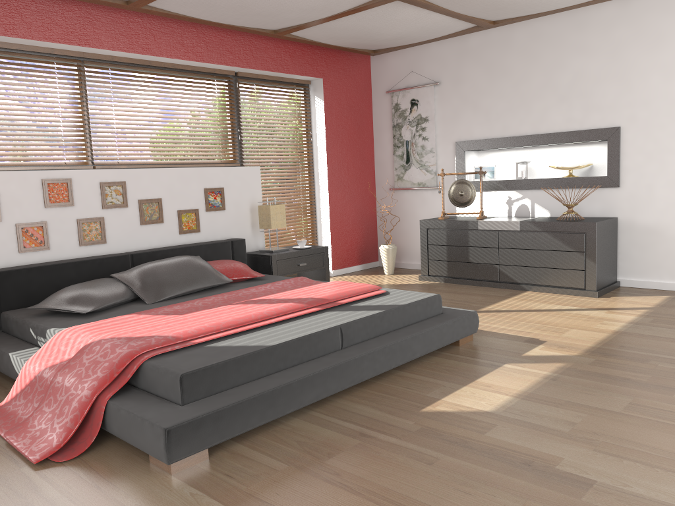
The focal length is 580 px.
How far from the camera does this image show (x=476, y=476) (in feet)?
6.59

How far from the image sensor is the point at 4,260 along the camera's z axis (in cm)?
390

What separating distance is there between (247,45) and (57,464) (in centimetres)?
416

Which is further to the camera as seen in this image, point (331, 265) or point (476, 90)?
point (331, 265)

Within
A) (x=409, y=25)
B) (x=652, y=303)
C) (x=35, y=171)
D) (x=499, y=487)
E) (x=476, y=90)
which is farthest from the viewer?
(x=476, y=90)

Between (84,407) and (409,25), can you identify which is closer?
(84,407)

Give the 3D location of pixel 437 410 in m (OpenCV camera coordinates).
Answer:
(0.44, 0.70, 2.59)

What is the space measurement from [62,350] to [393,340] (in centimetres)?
165

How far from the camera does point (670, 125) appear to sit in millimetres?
4693

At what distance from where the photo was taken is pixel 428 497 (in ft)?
6.22

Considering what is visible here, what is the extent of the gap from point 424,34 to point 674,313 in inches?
126

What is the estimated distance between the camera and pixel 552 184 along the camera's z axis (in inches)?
212

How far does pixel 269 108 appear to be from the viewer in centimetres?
584

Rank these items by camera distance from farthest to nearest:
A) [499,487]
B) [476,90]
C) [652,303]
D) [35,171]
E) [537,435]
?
[476,90] > [652,303] > [35,171] > [537,435] > [499,487]

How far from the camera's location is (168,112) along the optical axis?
504 cm

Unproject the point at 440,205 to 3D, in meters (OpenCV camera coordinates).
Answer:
(1.11, -0.51, 6.26)

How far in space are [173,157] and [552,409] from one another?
150 inches

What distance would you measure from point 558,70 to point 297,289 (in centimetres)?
329

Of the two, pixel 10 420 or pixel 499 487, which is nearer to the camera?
pixel 499 487

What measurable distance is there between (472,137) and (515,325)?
255 cm

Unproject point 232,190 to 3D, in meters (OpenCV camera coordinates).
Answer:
(-0.94, -0.56, 5.23)

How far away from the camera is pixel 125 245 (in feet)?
14.8

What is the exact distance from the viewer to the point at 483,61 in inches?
225
